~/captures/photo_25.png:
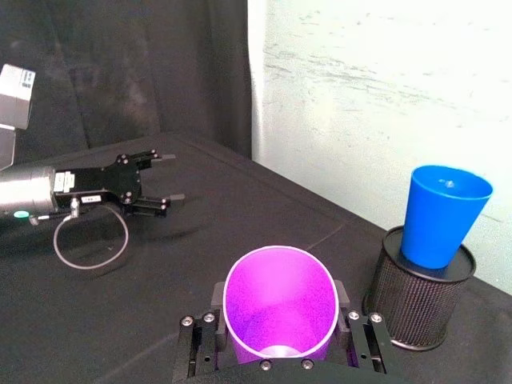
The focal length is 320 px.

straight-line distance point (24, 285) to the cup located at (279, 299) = 376 millimetres
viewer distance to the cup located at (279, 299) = 170 millimetres
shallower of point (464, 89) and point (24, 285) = point (24, 285)
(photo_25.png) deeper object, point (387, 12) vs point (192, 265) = point (387, 12)
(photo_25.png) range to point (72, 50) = 670 millimetres
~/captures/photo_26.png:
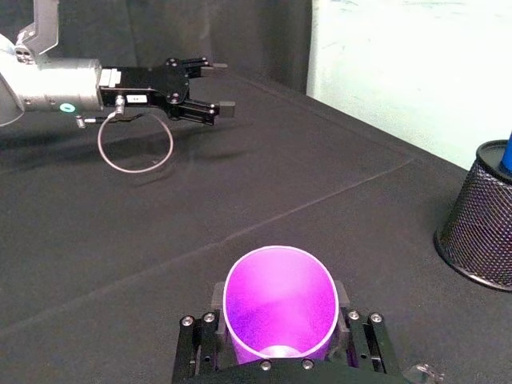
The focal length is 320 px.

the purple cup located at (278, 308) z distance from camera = 172 millimetres
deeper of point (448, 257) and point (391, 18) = point (391, 18)
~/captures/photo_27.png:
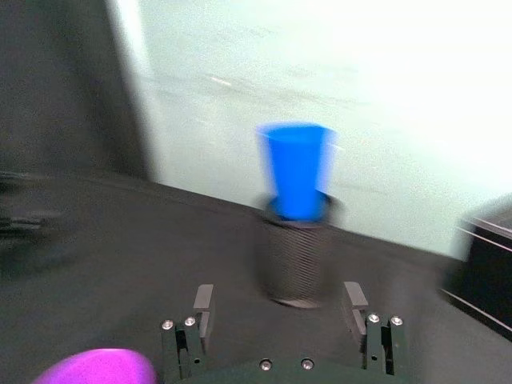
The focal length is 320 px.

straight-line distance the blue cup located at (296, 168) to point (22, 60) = 762 millimetres
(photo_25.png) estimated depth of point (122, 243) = 459 millimetres
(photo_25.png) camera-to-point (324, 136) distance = 877 millimetres
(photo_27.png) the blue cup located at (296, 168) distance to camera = 276 millimetres
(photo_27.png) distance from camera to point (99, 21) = 815 millimetres
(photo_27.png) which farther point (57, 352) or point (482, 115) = point (482, 115)
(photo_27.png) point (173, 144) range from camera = 1024 millimetres
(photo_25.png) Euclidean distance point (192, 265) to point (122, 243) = 117 millimetres
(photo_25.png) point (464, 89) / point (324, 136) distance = 360 millimetres
